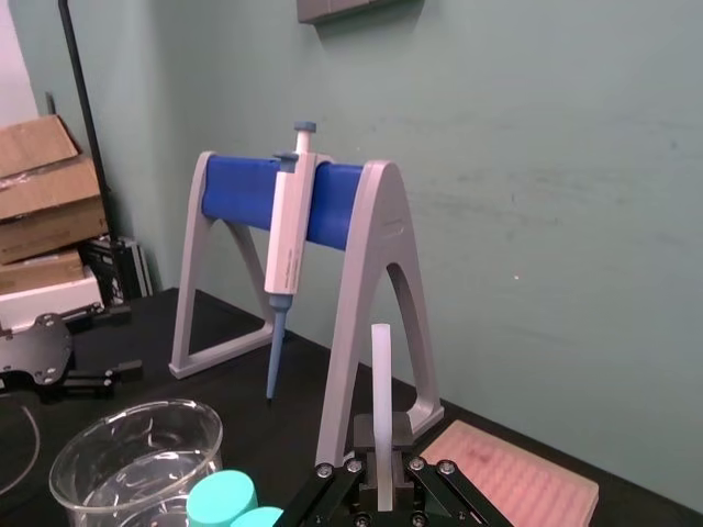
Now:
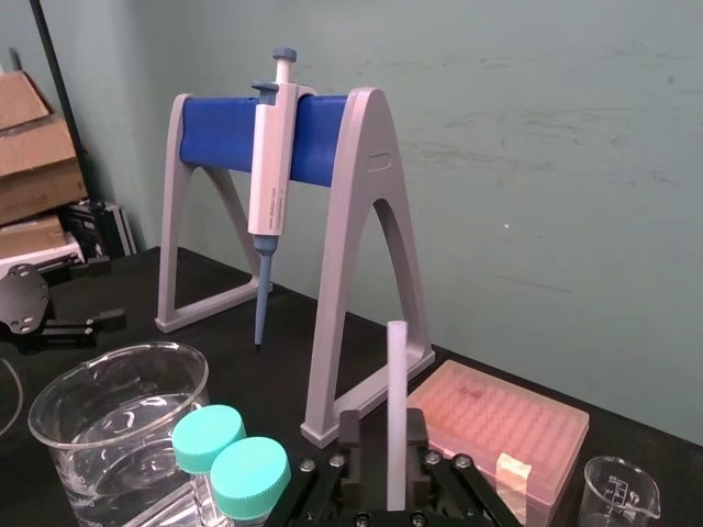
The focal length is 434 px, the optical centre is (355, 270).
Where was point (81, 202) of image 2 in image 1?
[102, 237]
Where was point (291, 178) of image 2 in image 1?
[307, 239]
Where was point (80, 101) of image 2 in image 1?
[108, 143]
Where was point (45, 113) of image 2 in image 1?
[74, 154]
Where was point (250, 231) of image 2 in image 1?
[267, 289]
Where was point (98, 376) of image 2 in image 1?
[115, 431]
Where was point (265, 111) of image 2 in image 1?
[285, 179]
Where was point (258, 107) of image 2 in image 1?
[279, 174]
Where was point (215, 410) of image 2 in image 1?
[228, 476]
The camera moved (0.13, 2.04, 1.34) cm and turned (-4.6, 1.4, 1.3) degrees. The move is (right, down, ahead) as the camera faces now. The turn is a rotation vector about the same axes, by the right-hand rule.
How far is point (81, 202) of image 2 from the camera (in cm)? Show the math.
In image 1: (102, 237)
Lens distortion: small
Corrected for the turn = (102, 237) rotated by (4.6, -1.4, -1.3) degrees = (84, 207)
Shift in y = 207 - 202 = 5 px, too small to triangulate
Depth by eye ≈ 161.8 cm
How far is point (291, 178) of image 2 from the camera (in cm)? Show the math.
In image 1: (307, 239)
Lens distortion: small
Corrected for the turn = (307, 239) rotated by (4.6, -1.4, -1.3) degrees = (295, 205)
Shift in y = 205 - 178 = 27 px
Pixels from centre = 205 - 270 = -65 px
Depth = (focal length × move down - pixels from centre × move ahead) / shift = (434 × 2.04 - (-65) × 1.34) / 27 = (885.36 - (-87.1)) / 27 = 972.46 / 27 = 36.0 cm
